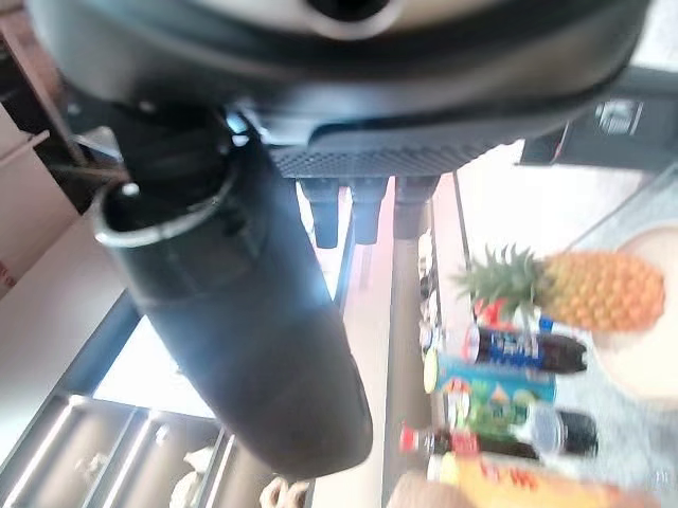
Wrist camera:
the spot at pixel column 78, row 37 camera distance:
42mm.
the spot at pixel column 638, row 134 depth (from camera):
371mm.
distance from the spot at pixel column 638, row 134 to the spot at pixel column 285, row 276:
492mm.
